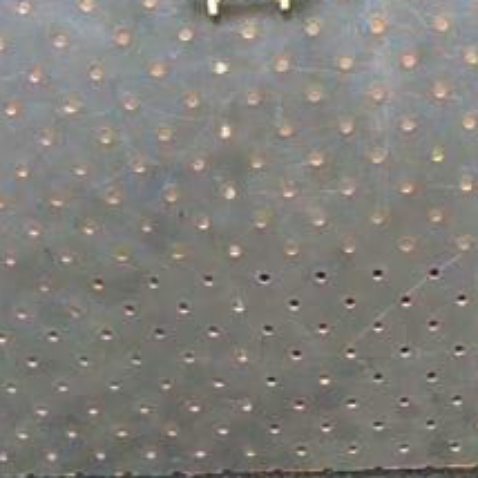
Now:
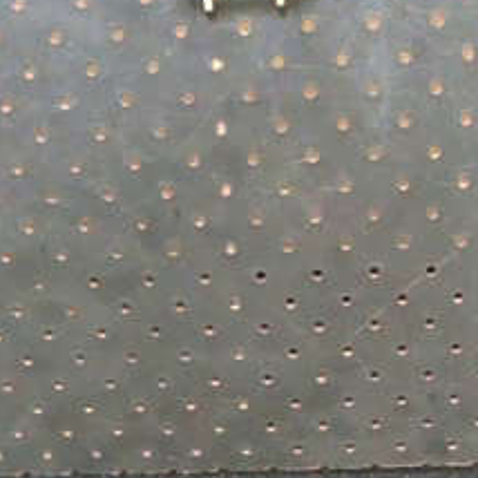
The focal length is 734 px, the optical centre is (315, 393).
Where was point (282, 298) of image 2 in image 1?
[286, 300]
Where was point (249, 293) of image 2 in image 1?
[252, 295]
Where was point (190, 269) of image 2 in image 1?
[195, 271]
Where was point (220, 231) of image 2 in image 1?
[223, 233]
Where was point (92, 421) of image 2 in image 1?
[97, 422]
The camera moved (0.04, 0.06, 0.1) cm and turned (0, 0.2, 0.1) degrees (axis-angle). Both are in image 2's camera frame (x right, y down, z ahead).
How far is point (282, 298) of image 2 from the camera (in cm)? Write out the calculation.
Same point in image 1: (286, 300)
Lens distortion: small
Corrected for the turn = (286, 300) rotated by (0, -0.2, -0.1) degrees = (283, 300)
Parallax in y = 300 - 298 = 2 px, too small to triangulate
Depth by eye: about 33.9 cm
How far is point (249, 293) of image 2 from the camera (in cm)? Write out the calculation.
Same point in image 1: (252, 295)
Lens distortion: small
Corrected for the turn = (252, 295) rotated by (0, -0.2, -0.1) degrees = (249, 295)
Parallax in y = 295 - 293 = 2 px, too small to triangulate
Depth by eye: about 33.8 cm
